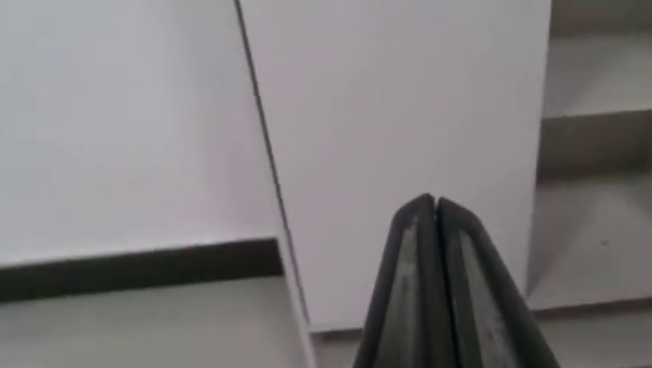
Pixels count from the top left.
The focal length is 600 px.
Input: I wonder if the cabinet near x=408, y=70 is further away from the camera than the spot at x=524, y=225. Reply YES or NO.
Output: NO
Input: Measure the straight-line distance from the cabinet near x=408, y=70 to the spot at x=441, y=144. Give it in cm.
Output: 6 centimeters
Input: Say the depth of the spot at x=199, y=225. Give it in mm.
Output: 760 millimeters
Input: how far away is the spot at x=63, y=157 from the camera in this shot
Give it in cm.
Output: 70 centimeters
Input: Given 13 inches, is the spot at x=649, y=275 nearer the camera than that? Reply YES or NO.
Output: NO
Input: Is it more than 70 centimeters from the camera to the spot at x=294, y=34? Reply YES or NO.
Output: NO
